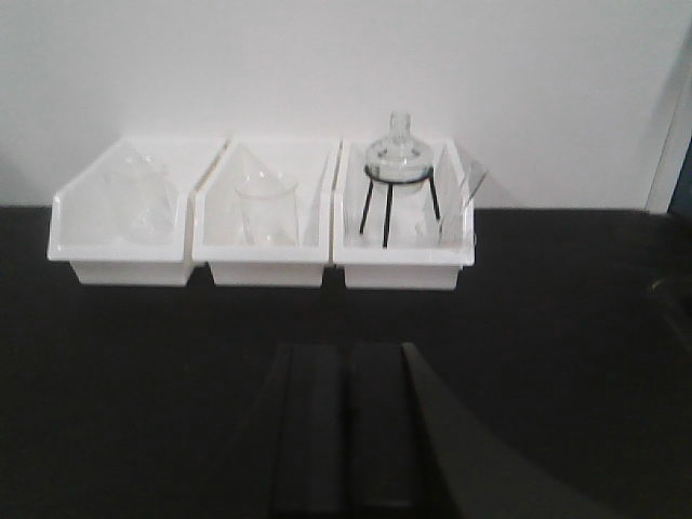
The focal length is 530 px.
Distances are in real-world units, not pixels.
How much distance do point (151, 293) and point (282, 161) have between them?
0.262 metres

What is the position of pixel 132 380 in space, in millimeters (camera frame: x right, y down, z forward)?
(-206, 134, 518)

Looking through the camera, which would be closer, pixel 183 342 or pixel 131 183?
pixel 183 342

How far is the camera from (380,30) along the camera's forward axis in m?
0.682

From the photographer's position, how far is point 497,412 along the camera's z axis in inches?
18.85

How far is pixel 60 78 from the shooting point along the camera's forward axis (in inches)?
28.93

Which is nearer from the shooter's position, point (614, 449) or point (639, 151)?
point (614, 449)

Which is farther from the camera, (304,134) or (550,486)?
(304,134)

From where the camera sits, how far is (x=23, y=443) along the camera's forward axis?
0.457m

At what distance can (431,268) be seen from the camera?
60.4 centimetres

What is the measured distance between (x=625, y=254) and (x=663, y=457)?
1.036 ft

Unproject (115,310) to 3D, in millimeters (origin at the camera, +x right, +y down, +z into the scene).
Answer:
(-262, 79, 610)

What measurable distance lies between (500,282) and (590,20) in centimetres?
34.3

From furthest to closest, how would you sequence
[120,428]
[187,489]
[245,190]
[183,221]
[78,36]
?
1. [78,36]
2. [245,190]
3. [183,221]
4. [120,428]
5. [187,489]

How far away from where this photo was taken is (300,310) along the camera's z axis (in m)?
0.601

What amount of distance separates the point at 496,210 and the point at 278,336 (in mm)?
406

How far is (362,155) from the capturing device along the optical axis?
74.6 cm

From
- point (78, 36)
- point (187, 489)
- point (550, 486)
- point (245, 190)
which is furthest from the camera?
point (78, 36)

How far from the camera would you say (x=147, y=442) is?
457 millimetres

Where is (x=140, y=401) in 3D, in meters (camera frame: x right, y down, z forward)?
(-0.190, 0.149, 0.496)

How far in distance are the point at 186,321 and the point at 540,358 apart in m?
0.374

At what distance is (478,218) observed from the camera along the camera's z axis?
779 mm

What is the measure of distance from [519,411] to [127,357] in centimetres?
38.4
